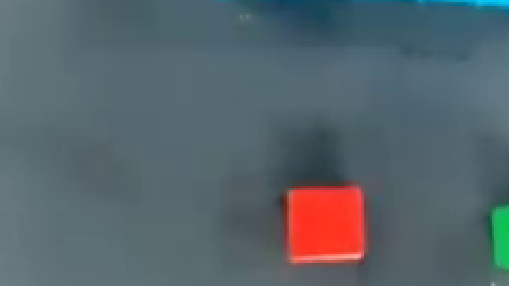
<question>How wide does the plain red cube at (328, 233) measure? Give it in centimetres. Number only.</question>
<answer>3.2</answer>
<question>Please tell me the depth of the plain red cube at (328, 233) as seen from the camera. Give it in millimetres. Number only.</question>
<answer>181</answer>
